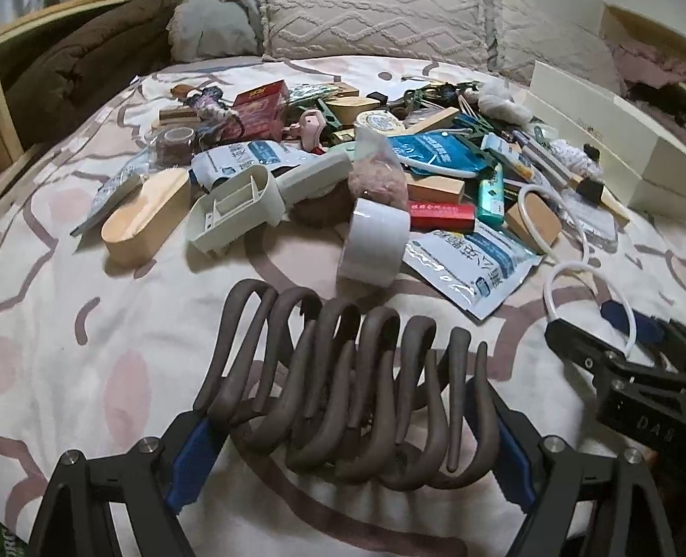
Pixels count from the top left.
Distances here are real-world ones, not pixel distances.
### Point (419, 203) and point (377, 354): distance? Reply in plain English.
In the real scene, point (419, 203) and point (377, 354) are separated by 13.5 centimeters, point to point.

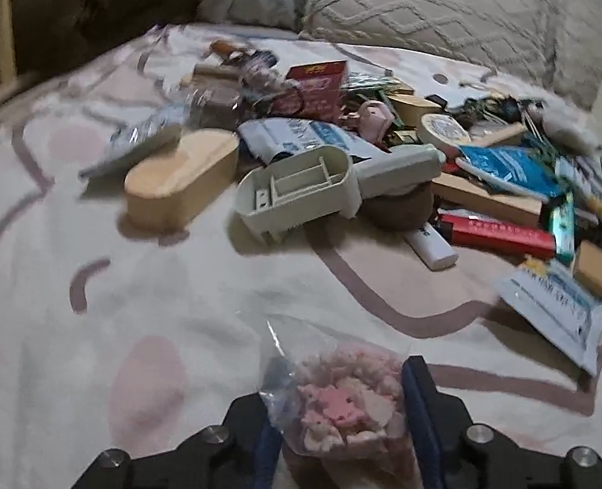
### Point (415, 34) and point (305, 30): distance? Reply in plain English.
In the real scene, point (415, 34) and point (305, 30) are separated by 26.7 centimeters, point to point.

